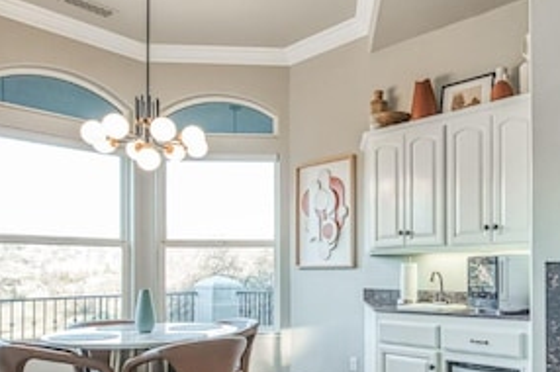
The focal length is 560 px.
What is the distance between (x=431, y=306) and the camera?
3.62m

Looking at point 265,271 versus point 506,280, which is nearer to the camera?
point 506,280

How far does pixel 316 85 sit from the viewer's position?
17.2ft

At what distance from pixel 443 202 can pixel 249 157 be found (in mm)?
2295

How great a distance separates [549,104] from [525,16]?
3.99ft

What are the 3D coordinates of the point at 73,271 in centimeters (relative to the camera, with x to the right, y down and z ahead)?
(-170, 75, 502)

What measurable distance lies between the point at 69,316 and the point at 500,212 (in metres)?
3.65

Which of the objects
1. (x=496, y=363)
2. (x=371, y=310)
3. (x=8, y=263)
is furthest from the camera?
(x=8, y=263)

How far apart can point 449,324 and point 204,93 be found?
10.8 ft

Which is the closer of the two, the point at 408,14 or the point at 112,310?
the point at 408,14

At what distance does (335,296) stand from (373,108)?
1665mm

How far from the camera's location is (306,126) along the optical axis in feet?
17.4

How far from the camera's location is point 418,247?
12.4 feet

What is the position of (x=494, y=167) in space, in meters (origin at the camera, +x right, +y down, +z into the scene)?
(1.34, -0.12, 3.33)

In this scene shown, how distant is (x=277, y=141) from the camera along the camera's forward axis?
17.9ft

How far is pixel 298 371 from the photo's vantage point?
5.09m

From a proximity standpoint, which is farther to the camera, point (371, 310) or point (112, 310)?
point (112, 310)

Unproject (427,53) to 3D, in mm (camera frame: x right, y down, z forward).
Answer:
(1160, -1007, 4313)

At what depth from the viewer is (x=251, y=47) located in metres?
5.47

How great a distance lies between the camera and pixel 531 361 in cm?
267

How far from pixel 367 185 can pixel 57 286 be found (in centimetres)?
272

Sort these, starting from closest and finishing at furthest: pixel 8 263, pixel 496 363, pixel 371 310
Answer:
pixel 496 363 → pixel 371 310 → pixel 8 263

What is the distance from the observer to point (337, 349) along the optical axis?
15.6ft
